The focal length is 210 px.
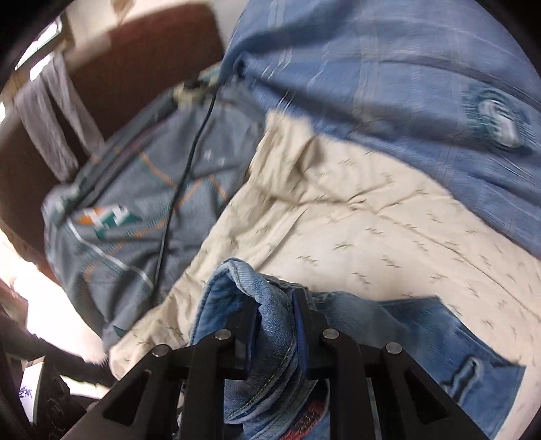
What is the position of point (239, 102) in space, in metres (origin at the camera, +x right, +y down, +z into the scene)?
(-0.067, -0.261, 0.334)

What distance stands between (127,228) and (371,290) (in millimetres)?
321

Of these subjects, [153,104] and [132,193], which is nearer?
[132,193]

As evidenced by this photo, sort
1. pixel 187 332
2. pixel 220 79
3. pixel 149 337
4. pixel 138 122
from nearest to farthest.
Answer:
pixel 149 337 → pixel 187 332 → pixel 138 122 → pixel 220 79

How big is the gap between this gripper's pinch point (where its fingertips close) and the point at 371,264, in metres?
0.166

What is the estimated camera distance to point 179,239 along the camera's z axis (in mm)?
258

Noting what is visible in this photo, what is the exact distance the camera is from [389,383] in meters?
0.049

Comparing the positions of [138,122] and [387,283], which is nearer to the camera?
[387,283]

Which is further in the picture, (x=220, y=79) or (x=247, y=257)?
(x=220, y=79)

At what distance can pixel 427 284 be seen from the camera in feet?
0.674

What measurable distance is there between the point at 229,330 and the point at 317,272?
18.3cm

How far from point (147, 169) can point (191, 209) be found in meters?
0.104

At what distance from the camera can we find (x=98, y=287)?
0.190m

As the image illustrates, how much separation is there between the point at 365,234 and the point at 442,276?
12.7 cm

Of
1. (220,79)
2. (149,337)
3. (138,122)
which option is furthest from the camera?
(220,79)

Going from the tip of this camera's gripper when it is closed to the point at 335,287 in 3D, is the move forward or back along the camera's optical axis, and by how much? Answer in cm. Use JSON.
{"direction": "forward", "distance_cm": 10.6}

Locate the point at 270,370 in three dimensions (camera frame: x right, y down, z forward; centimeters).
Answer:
(-0.2, 6.1, 8.2)

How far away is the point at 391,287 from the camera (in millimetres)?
219

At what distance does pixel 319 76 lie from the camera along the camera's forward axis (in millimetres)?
248

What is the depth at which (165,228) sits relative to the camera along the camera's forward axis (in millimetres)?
249

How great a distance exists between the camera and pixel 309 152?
266mm

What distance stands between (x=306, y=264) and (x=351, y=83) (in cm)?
27.4

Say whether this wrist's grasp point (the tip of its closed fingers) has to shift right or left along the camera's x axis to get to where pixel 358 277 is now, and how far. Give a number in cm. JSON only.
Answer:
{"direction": "right", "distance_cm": 10.2}

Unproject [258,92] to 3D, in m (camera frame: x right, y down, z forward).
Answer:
(-0.030, -0.283, 0.329)

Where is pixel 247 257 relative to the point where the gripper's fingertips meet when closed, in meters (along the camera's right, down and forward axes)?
(-0.036, -0.012, 0.143)

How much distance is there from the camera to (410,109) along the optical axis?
0.197m

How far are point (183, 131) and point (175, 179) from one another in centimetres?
10.2
